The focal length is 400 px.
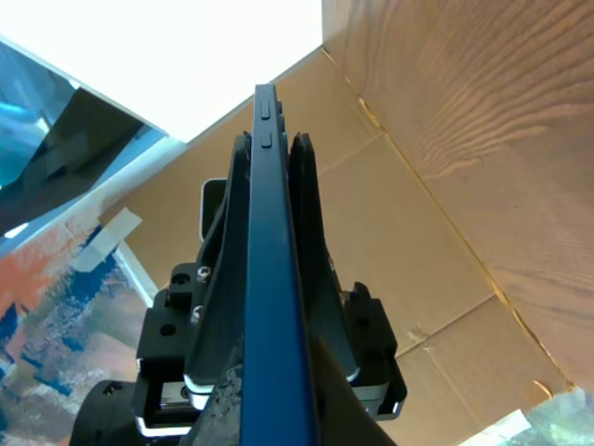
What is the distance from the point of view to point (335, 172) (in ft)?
2.729

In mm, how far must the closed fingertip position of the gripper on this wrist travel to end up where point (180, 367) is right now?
76

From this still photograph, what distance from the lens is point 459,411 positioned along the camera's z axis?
2.644 ft

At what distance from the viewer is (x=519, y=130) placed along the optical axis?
396mm

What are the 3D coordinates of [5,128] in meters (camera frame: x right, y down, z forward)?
(-0.435, -0.141, 0.565)

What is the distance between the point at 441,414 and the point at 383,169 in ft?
1.634

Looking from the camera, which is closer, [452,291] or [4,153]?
[4,153]

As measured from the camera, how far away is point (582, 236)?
41.7 cm

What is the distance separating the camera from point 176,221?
2.798 feet

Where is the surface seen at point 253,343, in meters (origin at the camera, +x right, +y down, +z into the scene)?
(-0.008, 0.022, 0.074)

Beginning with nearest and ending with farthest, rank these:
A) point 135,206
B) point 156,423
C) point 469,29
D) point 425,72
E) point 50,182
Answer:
point 156,423 → point 469,29 → point 425,72 → point 50,182 → point 135,206

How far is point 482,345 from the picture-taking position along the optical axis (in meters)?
0.804

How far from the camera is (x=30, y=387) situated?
2.820ft

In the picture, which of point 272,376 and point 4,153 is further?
point 4,153

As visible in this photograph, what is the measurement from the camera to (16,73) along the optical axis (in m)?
0.485

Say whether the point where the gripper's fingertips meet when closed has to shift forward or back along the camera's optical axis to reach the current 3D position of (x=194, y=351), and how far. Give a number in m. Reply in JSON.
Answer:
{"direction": "forward", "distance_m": 0.028}

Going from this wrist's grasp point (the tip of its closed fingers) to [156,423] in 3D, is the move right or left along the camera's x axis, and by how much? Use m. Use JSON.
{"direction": "left", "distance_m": 0.044}

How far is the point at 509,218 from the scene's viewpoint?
0.549m

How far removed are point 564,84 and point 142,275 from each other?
2.605 ft

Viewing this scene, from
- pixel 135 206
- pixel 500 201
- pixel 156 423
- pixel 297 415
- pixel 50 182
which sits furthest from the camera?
pixel 135 206

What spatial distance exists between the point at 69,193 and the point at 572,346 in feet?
3.245

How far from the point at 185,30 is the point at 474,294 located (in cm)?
69.8

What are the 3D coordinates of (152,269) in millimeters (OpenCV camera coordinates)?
(-314, 101, 853)

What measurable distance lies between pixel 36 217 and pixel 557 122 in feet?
3.157

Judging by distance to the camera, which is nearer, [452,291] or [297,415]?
[297,415]

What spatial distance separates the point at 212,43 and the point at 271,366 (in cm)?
64.3

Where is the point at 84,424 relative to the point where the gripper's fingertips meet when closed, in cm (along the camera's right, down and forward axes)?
(-10.3, 7.0, 10.5)
